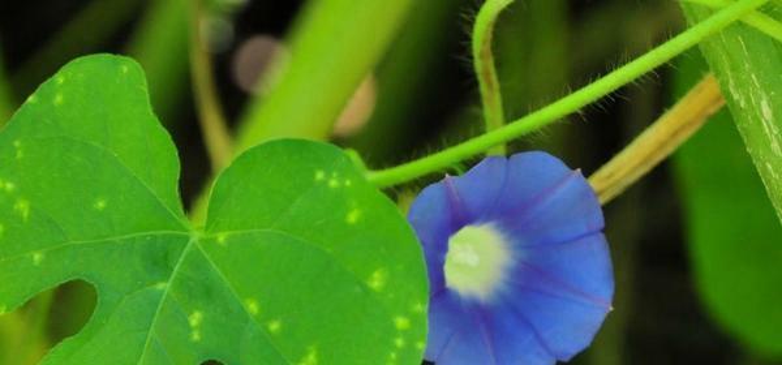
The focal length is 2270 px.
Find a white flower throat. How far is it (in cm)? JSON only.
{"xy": [477, 261], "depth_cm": 45.0}
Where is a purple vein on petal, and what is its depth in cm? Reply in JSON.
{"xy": [559, 296], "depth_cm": 42.4}
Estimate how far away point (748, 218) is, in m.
0.58
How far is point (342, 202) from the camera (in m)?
0.40
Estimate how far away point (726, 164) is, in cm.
56.7
